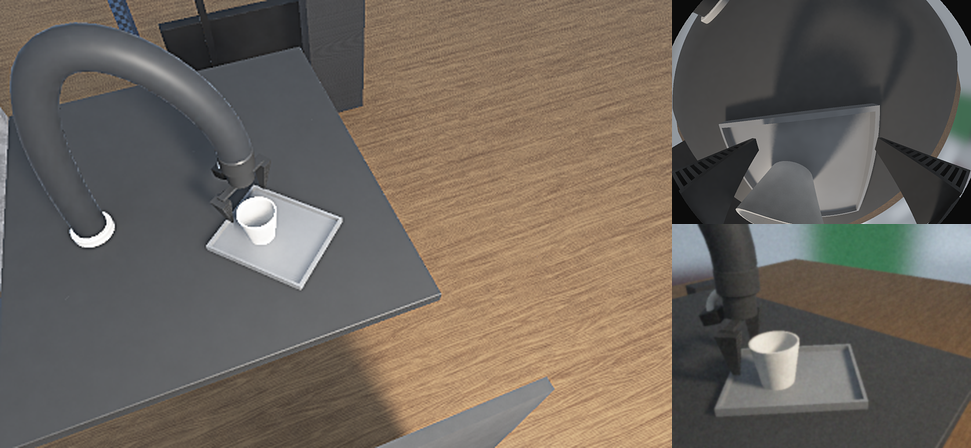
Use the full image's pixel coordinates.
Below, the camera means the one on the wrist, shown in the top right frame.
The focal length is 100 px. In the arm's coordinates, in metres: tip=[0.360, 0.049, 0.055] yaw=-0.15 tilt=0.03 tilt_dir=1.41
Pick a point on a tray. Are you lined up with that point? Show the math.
Tray: at (815, 149)
Going straight down, the gripper lands at: (816, 135)
Offset right in the image ≈ -0.001 m
Offset up in the image ≈ -0.017 m
Image right, in the arm's axes = (cos(yaw), sin(yaw)) = (cos(-0.15), sin(-0.15)) = (0.989, -0.149)
Image up, in the arm's axes = (-sin(yaw), cos(yaw)) = (0.149, 0.989)
Move = offset right · image right + offset up · image up = -0.001 · (0.989, -0.149) + (-0.017) · (0.149, 0.989) = (-0.004, -0.017) m
New position = tip + move = (0.360, 0.049) + (-0.004, -0.017) = (0.356, 0.032) m
Distance to move = √((-0.004)² + (-0.017)²) = 0.017 m
Lined up (within 0.02 m)? 0.017 < 0.02, so yes
